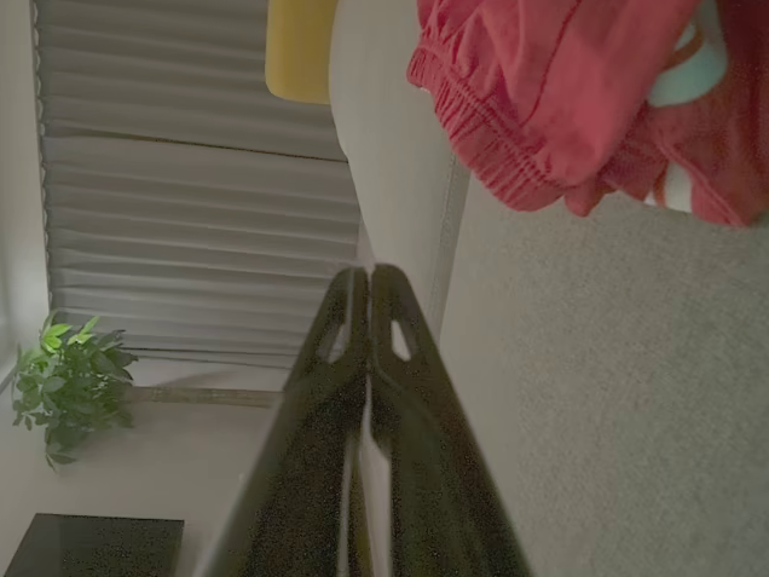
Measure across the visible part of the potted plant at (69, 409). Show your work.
True size ≈ 77.9 cm
Endpoints: (66, 463), (76, 328)
Size in pixels = sqrt((76 - 66)^2 + (463 - 328)^2) = 135 px
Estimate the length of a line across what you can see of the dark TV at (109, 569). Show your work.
True size ≈ 73.2 cm
Endpoints: (6, 569), (173, 569)
Size in pixels = 173 - 6 = 167 px
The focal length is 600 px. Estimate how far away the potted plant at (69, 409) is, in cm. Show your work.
Depth = focal length * true size / size in pixels = 600 * 77.9 / 135 = 346.2 cm
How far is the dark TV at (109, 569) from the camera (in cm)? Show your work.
Depth = focal length * true size / size in pixels = 600 * 73.2 / 167 = 263.0 cm
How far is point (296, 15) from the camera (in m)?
2.764
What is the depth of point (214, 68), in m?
3.725
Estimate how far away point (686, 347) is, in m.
0.182
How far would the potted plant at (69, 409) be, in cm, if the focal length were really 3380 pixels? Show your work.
Depth = focal length * true size / size in pixels = 3380 * 77.9 / 135 = 1950.4 cm
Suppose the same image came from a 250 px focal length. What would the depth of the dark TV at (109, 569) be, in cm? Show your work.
Depth = focal length * true size / size in pixels = 250 * 73.2 / 167 = 109.6 cm
